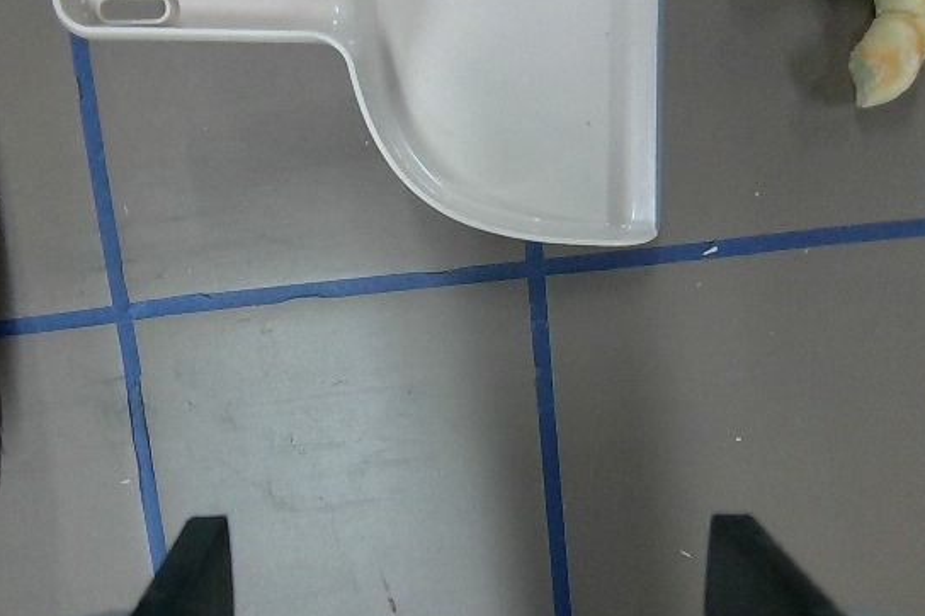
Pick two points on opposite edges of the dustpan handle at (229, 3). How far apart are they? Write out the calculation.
Real span ≈ 12.9 cm
Opposite edges: (53, 0), (349, 6)
Apparent span = √((349 - 53)² + (6 - 0)²) = 296 px
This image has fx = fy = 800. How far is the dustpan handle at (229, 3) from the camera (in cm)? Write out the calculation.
Distance = focal length × real span / apparent span = 800 × 12.9 / 296 = 34.9 cm
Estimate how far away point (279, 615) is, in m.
0.484
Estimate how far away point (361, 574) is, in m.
0.478
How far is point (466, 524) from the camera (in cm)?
47.2
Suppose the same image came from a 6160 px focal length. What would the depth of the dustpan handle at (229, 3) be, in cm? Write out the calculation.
Distance = focal length × real span / apparent span = 6160 × 12.9 / 296 = 268.5 cm
